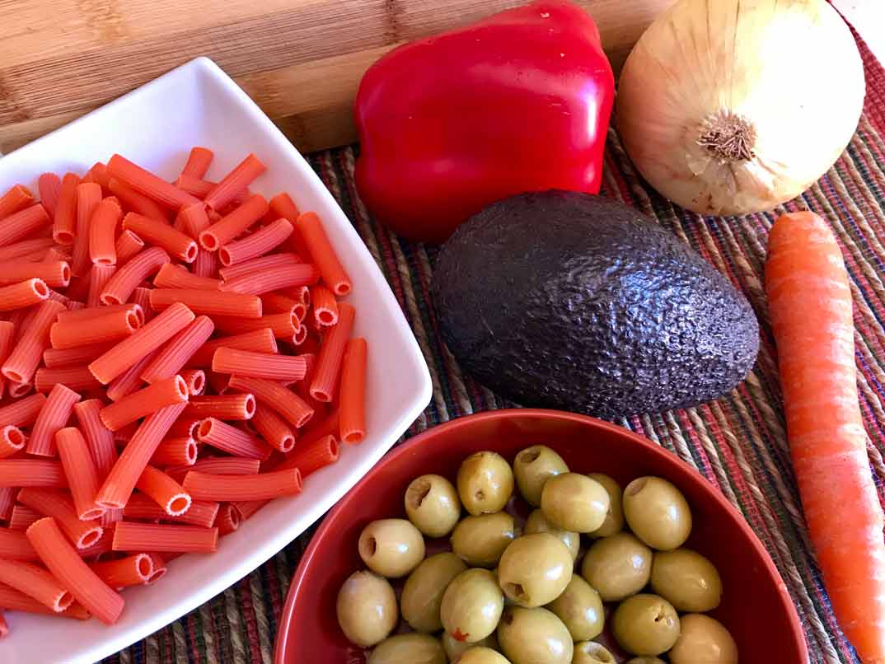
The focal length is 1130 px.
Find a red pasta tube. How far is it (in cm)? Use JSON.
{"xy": [242, 485], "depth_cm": 33.7}
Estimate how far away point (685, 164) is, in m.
0.404
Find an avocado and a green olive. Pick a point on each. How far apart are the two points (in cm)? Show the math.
Avocado: pixel (588, 307), depth ≈ 34.5 cm
Green olive: pixel (428, 591), depth ≈ 33.3 cm
Difference in the image plane ≈ 9.6 cm
Depth difference = 34.5 − 33.3 = 1.2 cm
Straight-line distance = √(difference in the image plane² + depth difference²) = √(9.6² + 1.2²) = 9.7 cm
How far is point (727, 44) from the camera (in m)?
0.385
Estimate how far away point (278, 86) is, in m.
0.425
